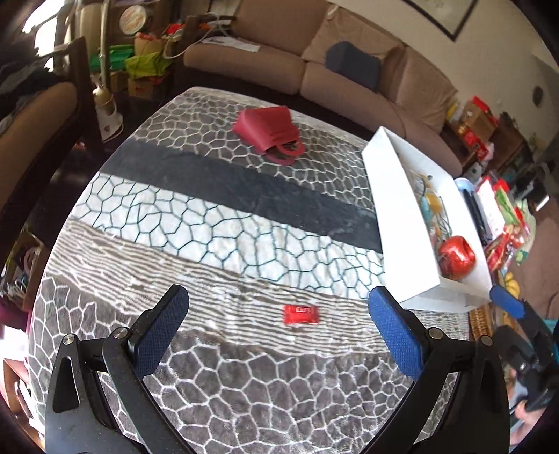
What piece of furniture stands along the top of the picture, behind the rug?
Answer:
A brown sofa
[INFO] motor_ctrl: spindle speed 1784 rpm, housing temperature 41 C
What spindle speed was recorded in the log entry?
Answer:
1784 rpm
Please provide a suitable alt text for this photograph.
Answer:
A robot gripper's view of a patterned rug in a cluttered living room with a brown sofa.
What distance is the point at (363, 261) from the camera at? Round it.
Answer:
33 centimeters
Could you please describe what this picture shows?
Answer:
The picture shows a patterned grey and white rug with a small red item and a larger red object lying on it, a white open box holding various items on the right, a brown sofa behind, and two dark gripper fingers in the foreground.
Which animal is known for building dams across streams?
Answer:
The beaver is known for building dams across streams.
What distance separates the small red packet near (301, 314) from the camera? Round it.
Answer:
25 centimeters
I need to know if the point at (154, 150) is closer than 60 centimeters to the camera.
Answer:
yes
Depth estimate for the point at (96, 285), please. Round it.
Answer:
18 centimeters
